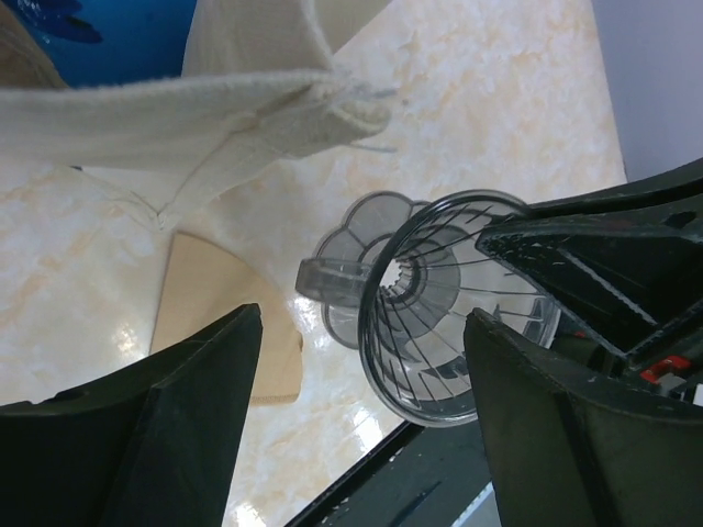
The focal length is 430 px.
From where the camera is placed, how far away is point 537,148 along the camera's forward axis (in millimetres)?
467

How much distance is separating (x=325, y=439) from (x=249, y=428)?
69 millimetres

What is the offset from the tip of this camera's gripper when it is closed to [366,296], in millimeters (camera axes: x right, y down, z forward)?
(2, -7, 11)

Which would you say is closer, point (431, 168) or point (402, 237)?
point (402, 237)

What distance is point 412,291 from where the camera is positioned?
9.87 inches

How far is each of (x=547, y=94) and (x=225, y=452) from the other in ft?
1.61

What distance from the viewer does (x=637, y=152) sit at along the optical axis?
1.889ft

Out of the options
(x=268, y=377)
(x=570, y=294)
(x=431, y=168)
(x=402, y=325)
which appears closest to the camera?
(x=570, y=294)

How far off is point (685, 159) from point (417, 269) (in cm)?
52.3

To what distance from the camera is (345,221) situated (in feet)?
0.76

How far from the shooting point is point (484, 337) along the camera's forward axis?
12.3 centimetres

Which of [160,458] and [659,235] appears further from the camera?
[659,235]

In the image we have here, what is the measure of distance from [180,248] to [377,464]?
0.26m

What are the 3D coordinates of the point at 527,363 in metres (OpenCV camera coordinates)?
(0.037, 0.022, 0.094)

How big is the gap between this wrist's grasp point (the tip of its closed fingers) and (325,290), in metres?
0.03

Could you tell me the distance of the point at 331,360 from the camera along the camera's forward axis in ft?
1.15

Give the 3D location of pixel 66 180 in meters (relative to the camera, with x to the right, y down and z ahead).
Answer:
(-0.170, -0.049, 0.248)

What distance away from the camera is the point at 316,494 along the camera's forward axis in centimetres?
35.5

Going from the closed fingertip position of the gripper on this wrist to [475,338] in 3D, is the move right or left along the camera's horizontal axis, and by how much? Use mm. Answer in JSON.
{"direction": "right", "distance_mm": 36}

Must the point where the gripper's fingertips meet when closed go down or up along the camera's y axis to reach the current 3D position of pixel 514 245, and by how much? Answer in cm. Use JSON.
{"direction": "up", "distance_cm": 2.7}

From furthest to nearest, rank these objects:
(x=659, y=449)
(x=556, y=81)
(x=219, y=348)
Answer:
1. (x=556, y=81)
2. (x=219, y=348)
3. (x=659, y=449)

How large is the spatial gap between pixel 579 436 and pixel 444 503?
1.370 feet

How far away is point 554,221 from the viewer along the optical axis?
176 mm

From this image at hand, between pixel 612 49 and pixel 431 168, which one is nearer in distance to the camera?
pixel 431 168

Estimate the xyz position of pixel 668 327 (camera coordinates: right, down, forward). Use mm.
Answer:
(118, 24, 161)

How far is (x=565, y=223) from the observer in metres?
0.17

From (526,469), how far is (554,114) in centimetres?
47.8
